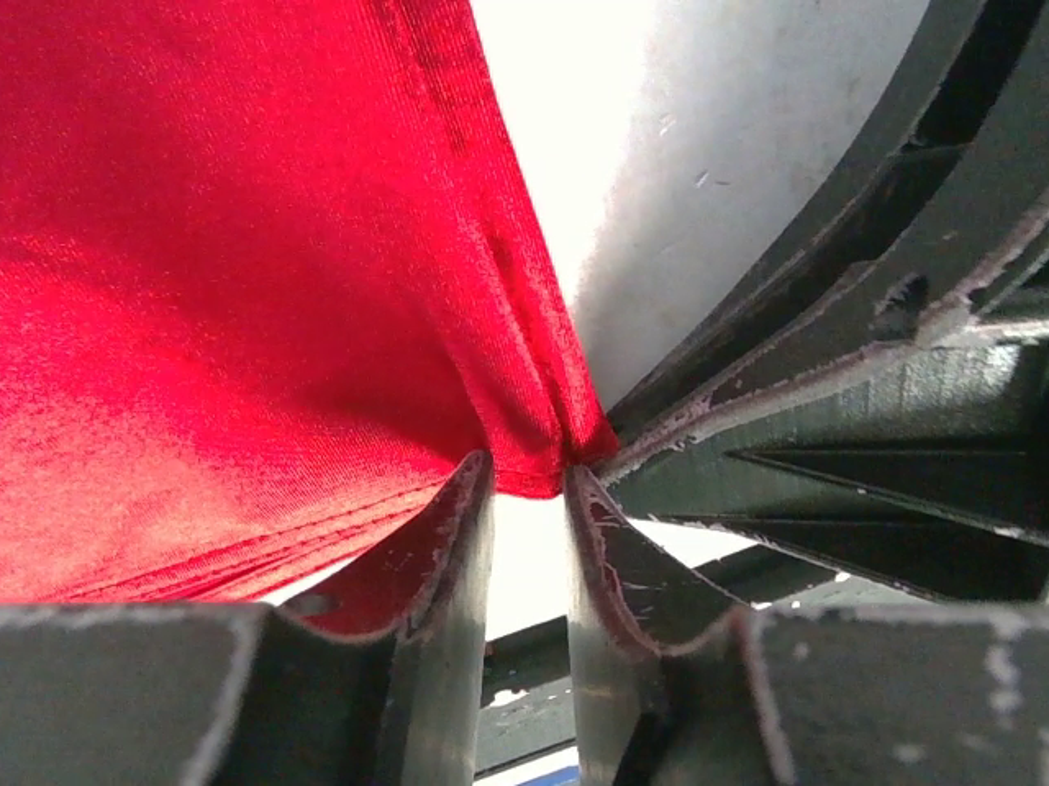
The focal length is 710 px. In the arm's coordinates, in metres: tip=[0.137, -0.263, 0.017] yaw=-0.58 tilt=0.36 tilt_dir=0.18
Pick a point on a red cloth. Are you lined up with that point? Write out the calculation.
Red cloth: pixel (199, 307)
Going straight down, the gripper lands at: (522, 472)
Offset right in the image ≈ -0.054 m
Offset up in the image ≈ 0.046 m
Image right, in the arm's axes = (cos(yaw), sin(yaw)) = (cos(-0.58), sin(-0.58)) = (0.836, -0.548)
Image up, in the arm's axes = (-sin(yaw), cos(yaw)) = (0.548, 0.836)
Move = offset right · image right + offset up · image up = -0.054 · (0.836, -0.548) + 0.046 · (0.548, 0.836) = (-0.020, 0.068) m
Target = tip + move = (0.137, -0.263) + (-0.020, 0.068) = (0.117, -0.195) m
Distance to move = √((-0.020)² + 0.068²) = 0.071 m
Lined up (within 0.02 m)? 0.071 ≥ 0.02, so no
